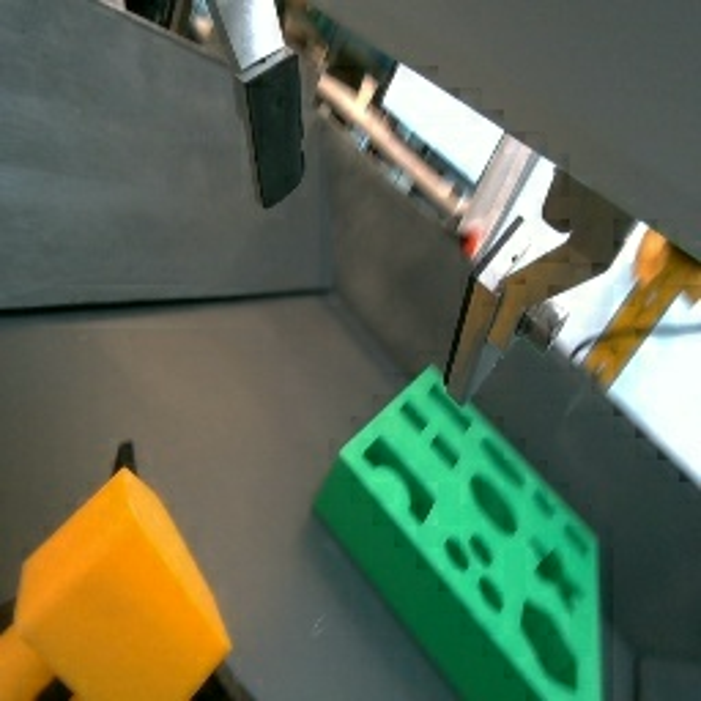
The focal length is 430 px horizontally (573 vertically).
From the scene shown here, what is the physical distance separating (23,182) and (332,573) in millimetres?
323

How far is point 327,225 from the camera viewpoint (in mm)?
639

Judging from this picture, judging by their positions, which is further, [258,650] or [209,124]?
[209,124]

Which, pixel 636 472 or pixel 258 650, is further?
pixel 636 472

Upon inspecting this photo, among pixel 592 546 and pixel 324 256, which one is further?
pixel 324 256

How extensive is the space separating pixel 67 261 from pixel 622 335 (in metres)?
0.58

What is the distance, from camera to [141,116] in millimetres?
406

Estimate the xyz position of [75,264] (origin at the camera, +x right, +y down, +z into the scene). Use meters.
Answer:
(-0.218, -0.053, 0.346)

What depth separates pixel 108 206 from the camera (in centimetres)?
37.2

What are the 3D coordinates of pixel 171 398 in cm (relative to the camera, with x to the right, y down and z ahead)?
(-13.9, 2.9, 34.6)

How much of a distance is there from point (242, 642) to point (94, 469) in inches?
4.95

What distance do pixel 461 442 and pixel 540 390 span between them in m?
0.13

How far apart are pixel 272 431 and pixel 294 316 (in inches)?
6.89

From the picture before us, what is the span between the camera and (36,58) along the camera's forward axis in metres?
0.34

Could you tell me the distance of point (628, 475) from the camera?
18.22 inches

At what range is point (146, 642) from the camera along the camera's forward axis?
0.14 metres

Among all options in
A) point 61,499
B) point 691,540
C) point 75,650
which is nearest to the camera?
point 75,650

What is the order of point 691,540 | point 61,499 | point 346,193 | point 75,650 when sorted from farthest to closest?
point 346,193 > point 691,540 > point 61,499 > point 75,650

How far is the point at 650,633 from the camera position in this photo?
450 millimetres

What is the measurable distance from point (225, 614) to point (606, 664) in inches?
15.48

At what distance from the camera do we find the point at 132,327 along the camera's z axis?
0.37 m

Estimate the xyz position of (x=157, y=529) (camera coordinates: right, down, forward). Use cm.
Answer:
(-6.8, 4.9, 15.6)

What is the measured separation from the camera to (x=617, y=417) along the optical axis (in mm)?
469
